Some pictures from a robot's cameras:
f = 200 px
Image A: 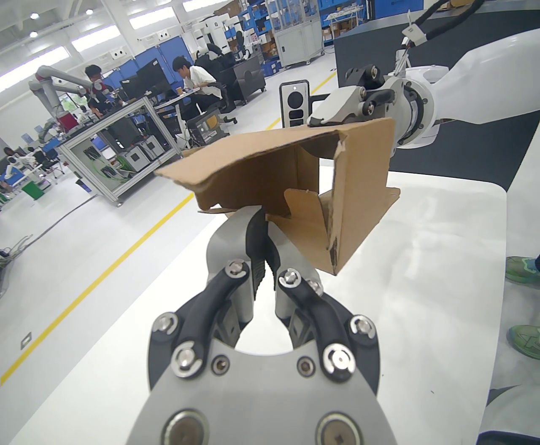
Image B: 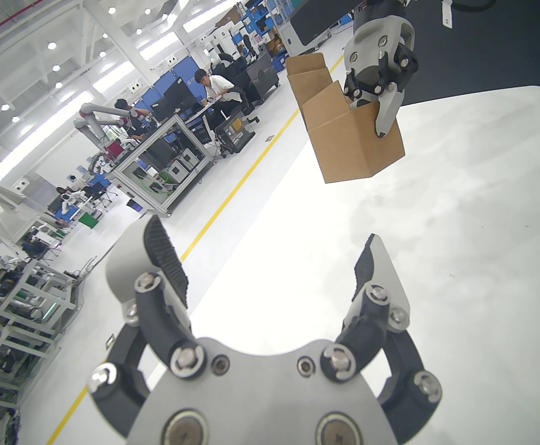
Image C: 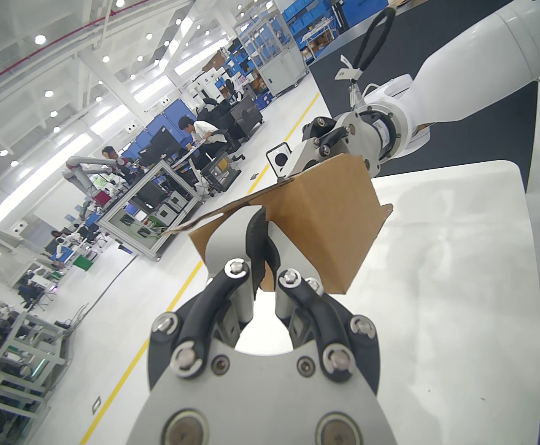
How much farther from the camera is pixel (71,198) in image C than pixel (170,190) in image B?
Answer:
333 cm.
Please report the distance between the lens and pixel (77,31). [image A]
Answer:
483 cm.
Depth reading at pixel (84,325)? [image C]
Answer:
294 cm.
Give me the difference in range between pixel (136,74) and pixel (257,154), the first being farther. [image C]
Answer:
341 cm.
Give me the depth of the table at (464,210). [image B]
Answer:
31 cm.
